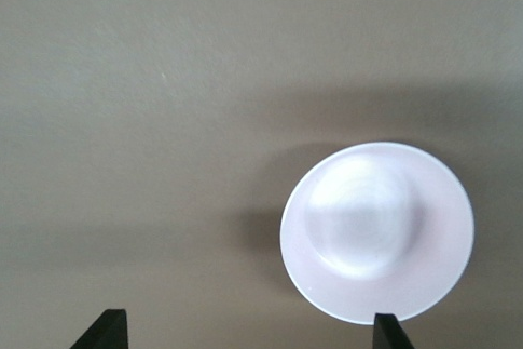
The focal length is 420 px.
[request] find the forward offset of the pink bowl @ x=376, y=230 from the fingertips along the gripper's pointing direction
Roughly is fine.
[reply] 0.14 metres.
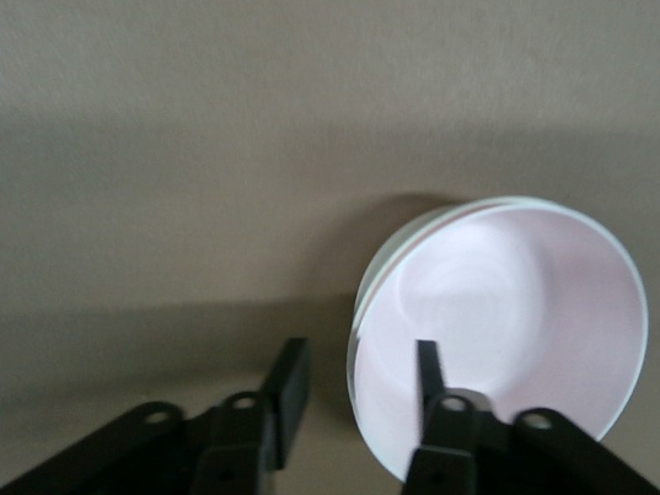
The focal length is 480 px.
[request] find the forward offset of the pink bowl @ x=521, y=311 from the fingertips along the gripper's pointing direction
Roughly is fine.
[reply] 0.05 metres.
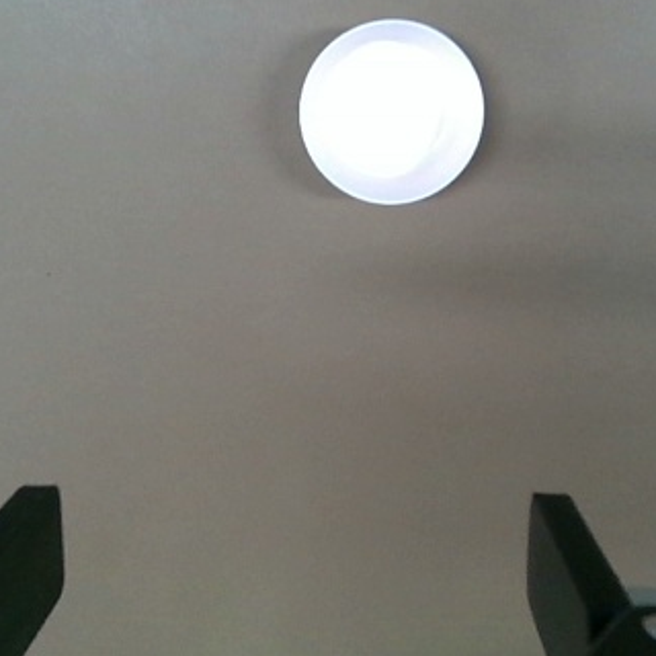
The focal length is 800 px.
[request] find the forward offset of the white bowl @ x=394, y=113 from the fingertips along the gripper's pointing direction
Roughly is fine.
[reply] 0.40 metres.
